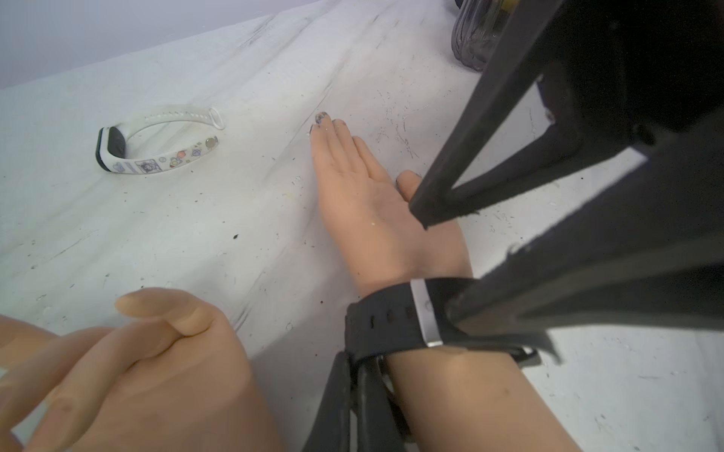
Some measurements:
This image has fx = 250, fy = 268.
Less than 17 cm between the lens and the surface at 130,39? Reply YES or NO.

NO.

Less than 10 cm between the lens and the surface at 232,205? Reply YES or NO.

NO.

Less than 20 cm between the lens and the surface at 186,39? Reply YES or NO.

NO.

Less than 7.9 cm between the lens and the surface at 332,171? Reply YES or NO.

NO.

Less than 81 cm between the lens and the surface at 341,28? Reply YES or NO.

YES.

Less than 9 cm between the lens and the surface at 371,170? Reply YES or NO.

NO.

